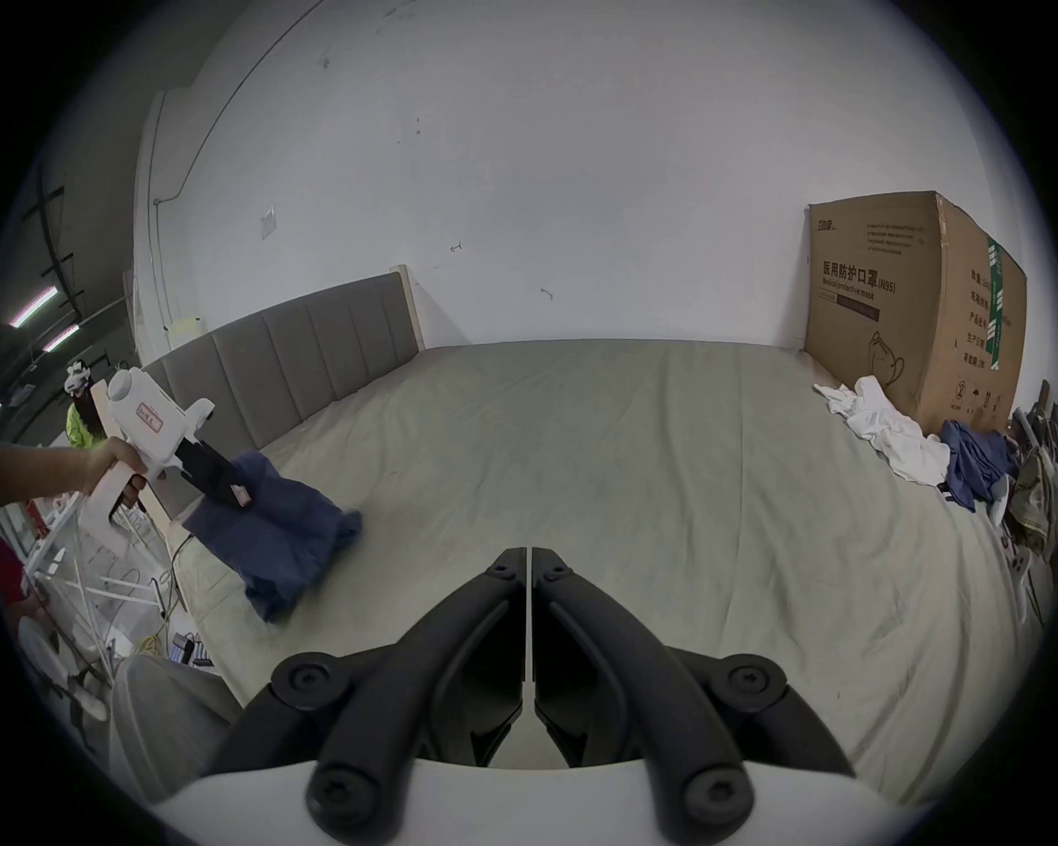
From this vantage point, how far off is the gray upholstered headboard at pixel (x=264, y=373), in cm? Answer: From where the picture was taken, the gray upholstered headboard at pixel (x=264, y=373) is about 65.3 centimetres away.
